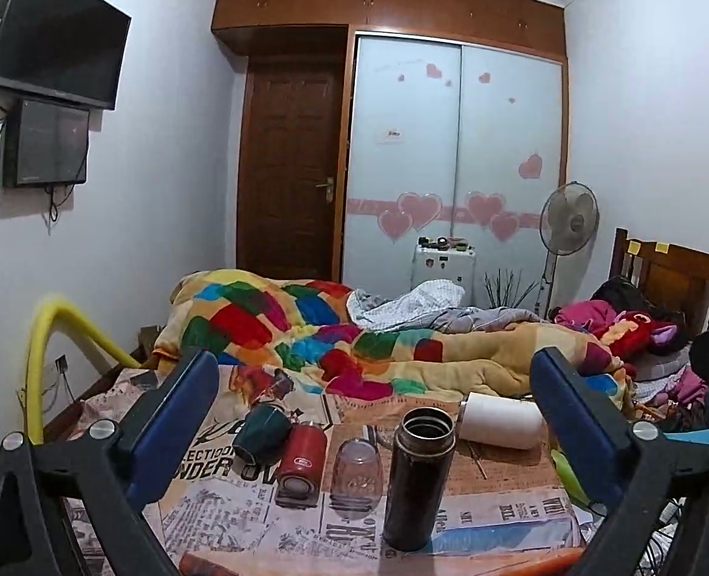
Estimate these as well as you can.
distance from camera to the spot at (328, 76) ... 2706 millimetres
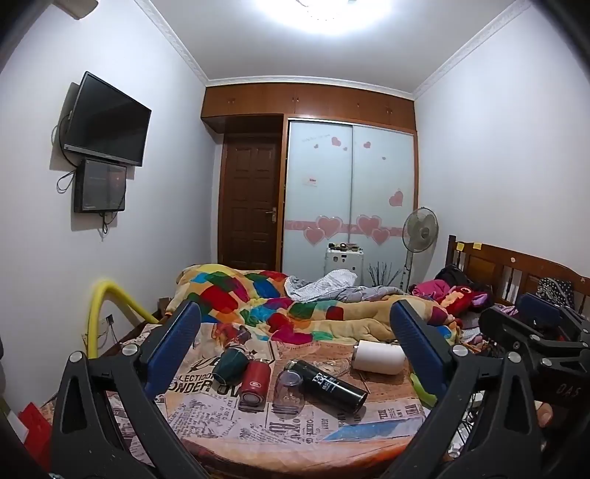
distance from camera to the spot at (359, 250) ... 2196 millimetres
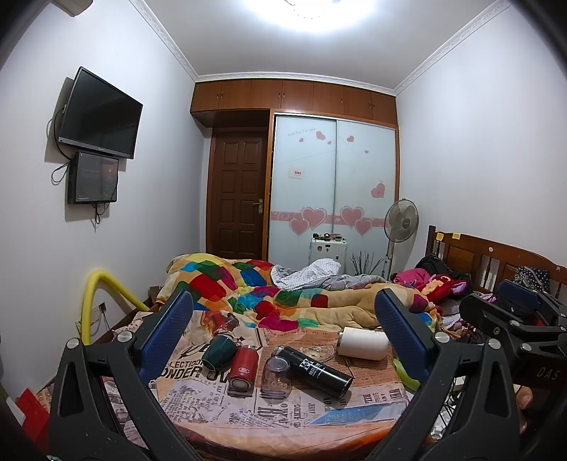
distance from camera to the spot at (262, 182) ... 2974 millimetres
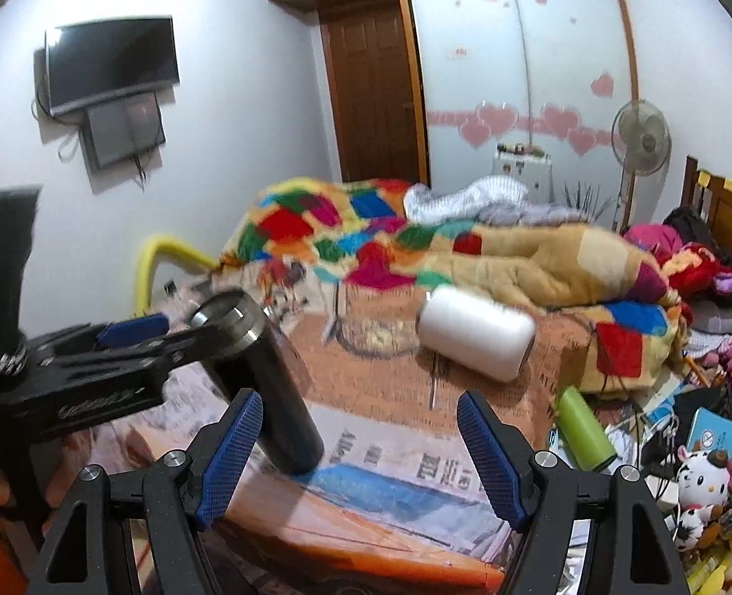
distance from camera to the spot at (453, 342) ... 366 millimetres
